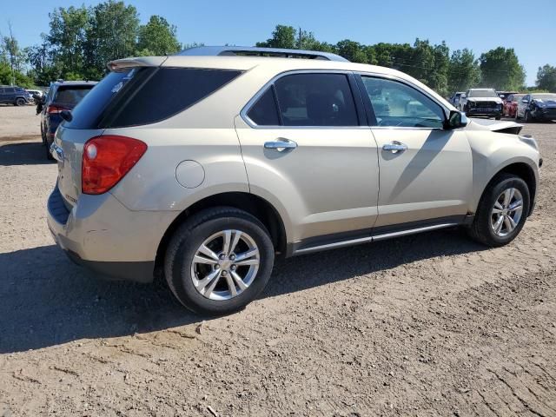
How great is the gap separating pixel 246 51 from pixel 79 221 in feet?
5.95

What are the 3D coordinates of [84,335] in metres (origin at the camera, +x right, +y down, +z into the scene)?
(-1.32, 0.87, 3.13)

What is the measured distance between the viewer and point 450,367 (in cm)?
280

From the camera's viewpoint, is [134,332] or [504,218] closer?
[134,332]

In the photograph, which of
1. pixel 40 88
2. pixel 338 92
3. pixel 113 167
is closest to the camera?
pixel 113 167

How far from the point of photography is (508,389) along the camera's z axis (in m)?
2.59

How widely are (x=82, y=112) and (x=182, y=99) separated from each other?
794 mm

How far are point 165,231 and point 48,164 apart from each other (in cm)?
821

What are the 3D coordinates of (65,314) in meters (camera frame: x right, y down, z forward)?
(-1.57, 0.78, 3.39)

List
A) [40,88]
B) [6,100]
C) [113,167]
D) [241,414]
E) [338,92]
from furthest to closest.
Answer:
[40,88], [6,100], [338,92], [113,167], [241,414]

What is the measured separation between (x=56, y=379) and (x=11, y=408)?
29 cm

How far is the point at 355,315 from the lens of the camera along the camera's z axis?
11.2ft

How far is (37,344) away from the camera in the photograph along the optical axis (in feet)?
9.87

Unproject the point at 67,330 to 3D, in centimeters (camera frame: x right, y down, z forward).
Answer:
(-146, 84, 318)

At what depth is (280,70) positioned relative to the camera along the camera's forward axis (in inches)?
139

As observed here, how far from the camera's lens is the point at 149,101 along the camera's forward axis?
3.09 meters

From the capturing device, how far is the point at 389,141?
3.91m

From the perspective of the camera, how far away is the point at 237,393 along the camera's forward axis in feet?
8.38

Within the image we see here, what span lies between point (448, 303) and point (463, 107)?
2469cm

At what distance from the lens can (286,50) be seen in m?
3.89

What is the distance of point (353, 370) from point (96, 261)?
1788mm

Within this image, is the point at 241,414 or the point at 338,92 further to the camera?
the point at 338,92

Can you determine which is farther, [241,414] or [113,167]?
[113,167]
